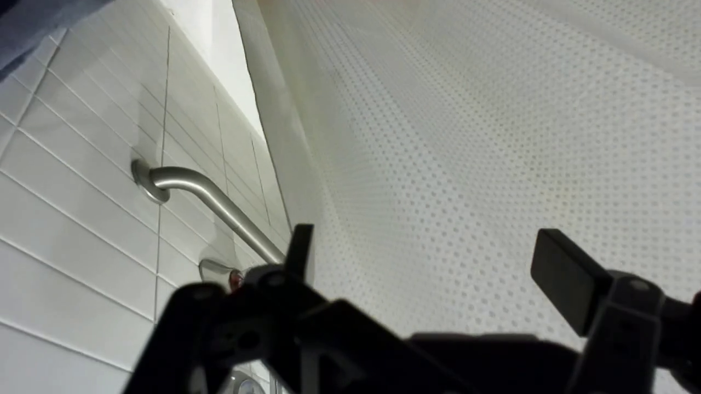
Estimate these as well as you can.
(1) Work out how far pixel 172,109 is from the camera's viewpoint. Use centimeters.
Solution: 90.0 cm
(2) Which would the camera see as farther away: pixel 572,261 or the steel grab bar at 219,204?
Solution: the steel grab bar at 219,204
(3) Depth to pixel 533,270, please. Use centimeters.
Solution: 16.3 cm
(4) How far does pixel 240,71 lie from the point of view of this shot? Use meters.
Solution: 1.480 m
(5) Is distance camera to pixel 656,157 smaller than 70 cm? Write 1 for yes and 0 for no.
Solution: 1
